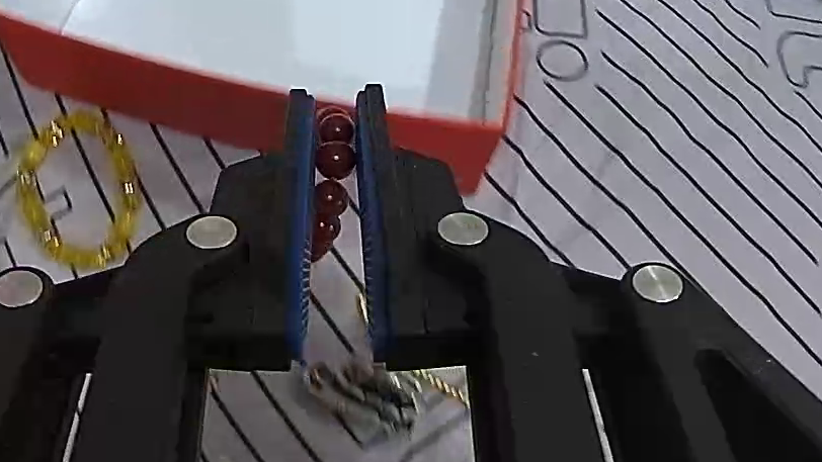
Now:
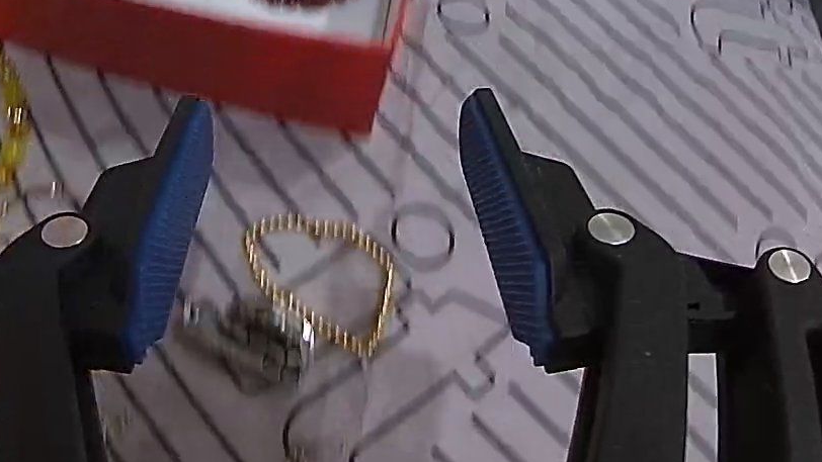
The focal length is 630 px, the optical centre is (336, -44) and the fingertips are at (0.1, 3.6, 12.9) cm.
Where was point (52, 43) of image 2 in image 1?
[154, 116]
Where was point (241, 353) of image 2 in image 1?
[358, 410]
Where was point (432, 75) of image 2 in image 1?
[534, 127]
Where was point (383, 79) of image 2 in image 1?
[495, 137]
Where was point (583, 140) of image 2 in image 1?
[678, 186]
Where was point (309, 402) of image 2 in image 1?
[419, 450]
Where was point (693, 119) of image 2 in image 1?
[780, 158]
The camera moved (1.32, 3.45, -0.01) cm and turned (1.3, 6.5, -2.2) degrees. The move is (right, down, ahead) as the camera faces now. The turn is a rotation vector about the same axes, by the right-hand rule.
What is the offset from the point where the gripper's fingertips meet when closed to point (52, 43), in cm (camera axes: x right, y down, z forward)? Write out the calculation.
Match in image 1: (154, 116)
Lens distortion: significant, but it mostly cancels in the depth
With the camera's turn undone = (154, 116) rotated by (-1.3, -6.5, 2.2) degrees = (65, 129)
Parallax in y = 129 - 43 = 86 px
Pixels from centre = 129 - (-44) = 173 px
Depth = (focal length · move down - pixels from centre · move ahead) / parallax = (630 · 3.45 - 173 · (-0.01)) / 86 = (2173.5 - (-1.73)) / 86 = 2175.23 / 86 = 25.3 cm
Right of the camera ≈ -12.4 cm
Down from the camera ≈ 3.8 cm
From the fingertips = (right, down, depth) - fingertips = (-12.4, 3.8, 25.3) - (0.1, 3.6, 12.9) = (-12.5, 0.2, 12.4) cm
Between the fingers? no
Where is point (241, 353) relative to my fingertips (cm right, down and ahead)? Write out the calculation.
Match in image 1: (358, 410)
Lens distortion: too large to triangulate
Estimated depth ≈ 18.2 cm
Right of the camera ≈ -3.3 cm
Down from the camera ≈ 13.6 cm
From the fingertips = (right, down, depth) - fingertips = (-3.3, 13.6, 18.2) - (0.1, 3.6, 12.9) = (-3.4, 10.0, 5.3) cm
Between the fingers? no
